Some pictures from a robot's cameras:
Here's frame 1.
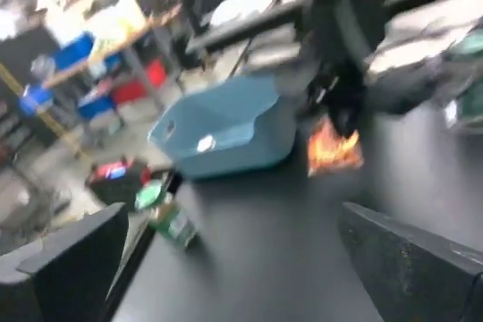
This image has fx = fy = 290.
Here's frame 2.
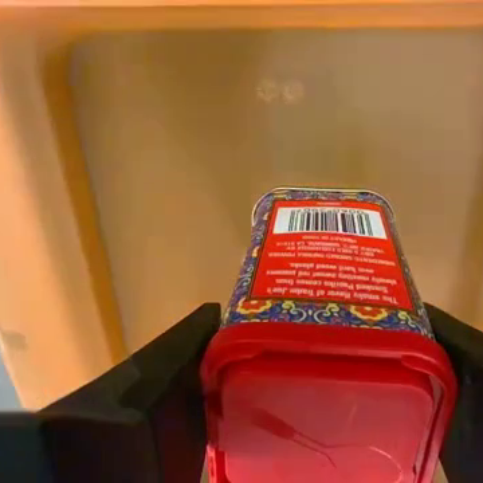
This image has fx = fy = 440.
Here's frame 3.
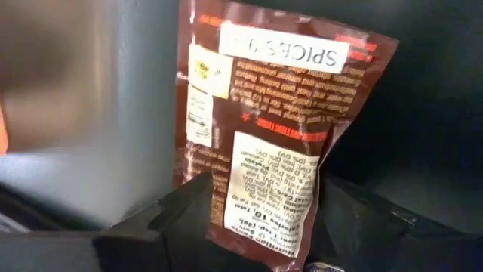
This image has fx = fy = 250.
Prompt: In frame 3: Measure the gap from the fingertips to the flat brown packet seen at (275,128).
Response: 34mm, roughly.

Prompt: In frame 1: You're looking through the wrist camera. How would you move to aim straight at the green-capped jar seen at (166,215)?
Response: 75mm left and 166mm down in the tool frame.

